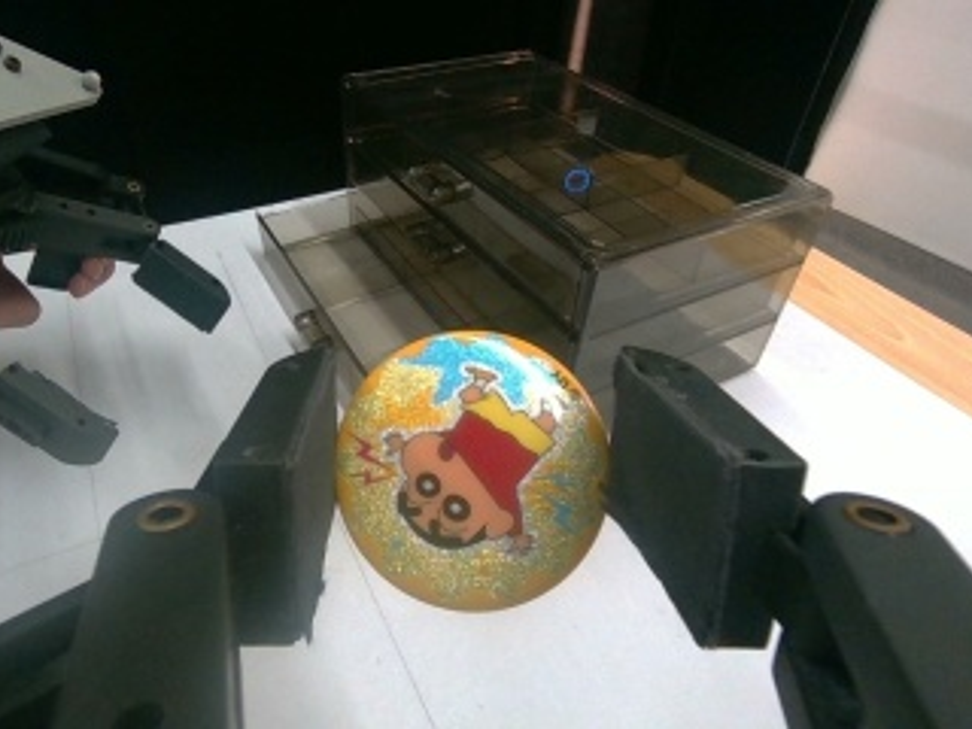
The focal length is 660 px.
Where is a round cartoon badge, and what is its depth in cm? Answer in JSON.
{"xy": [469, 475], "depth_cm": 8.4}
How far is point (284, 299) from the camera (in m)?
0.387
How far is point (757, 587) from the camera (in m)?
0.072
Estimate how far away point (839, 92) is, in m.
1.465
